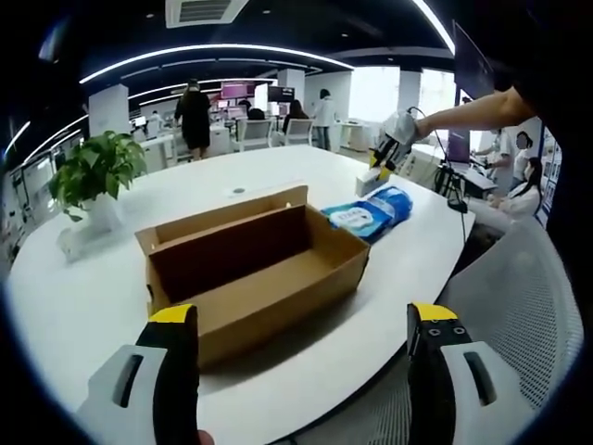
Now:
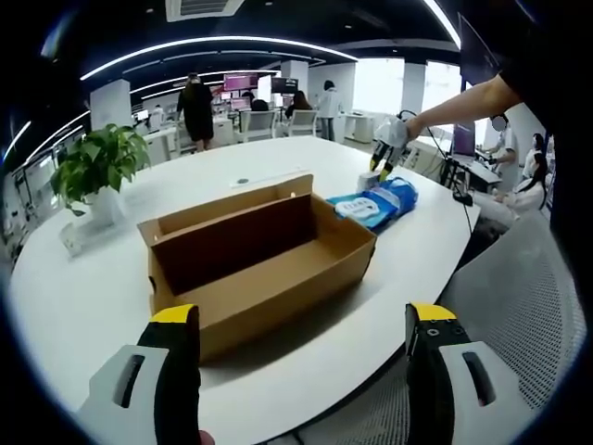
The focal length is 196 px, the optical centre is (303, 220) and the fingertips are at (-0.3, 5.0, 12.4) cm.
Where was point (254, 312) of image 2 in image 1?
[250, 320]
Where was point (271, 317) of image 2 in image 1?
[267, 325]
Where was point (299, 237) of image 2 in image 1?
[294, 247]
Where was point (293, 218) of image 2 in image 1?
[288, 228]
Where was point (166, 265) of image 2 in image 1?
[163, 274]
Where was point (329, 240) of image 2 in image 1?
[324, 250]
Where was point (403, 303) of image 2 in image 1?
[403, 306]
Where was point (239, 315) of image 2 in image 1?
[236, 323]
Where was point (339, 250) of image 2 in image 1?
[334, 260]
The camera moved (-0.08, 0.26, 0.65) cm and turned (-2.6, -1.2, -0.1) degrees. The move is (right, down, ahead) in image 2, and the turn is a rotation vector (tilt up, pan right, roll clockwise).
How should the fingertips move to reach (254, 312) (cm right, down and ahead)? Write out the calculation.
Match in image 1: (250, 320)
Lens distortion: too large to triangulate
Depth by eye ≈ 17.0 cm
Right of the camera ≈ -4.8 cm
Down from the camera ≈ 8.9 cm
Offset = (right, down, depth) - fingertips = (-4.8, 8.9, 17.0) - (-0.3, 5.0, 12.4) = (-4.5, 3.9, 4.6) cm
Would closing now pinch that exact spot? no
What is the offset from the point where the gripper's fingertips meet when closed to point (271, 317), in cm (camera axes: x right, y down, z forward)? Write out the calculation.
Match in image 1: (267, 325)
Lens distortion: too large to triangulate
Depth by eye ≈ 19.2 cm
Right of the camera ≈ -3.6 cm
Down from the camera ≈ 10.5 cm
Offset = (right, down, depth) - fingertips = (-3.6, 10.5, 19.2) - (-0.3, 5.0, 12.4) = (-3.3, 5.5, 6.8) cm
Would closing now pinch that exact spot? no
